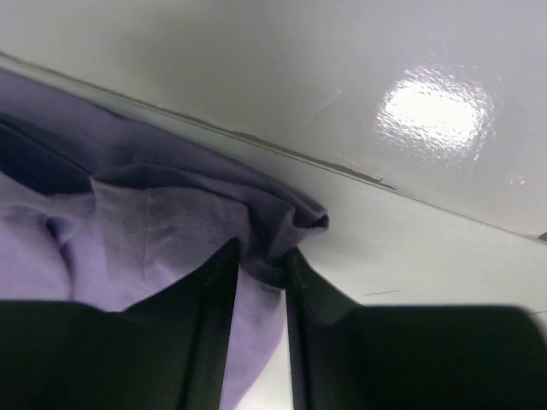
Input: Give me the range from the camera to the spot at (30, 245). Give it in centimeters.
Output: 14.7 cm
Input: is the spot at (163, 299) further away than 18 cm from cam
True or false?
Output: false
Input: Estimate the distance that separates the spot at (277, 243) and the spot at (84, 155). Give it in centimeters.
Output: 8.2 cm
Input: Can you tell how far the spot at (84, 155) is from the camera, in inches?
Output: 5.1 in
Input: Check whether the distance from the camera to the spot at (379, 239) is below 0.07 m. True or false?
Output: false
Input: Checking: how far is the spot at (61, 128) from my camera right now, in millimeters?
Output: 123 mm
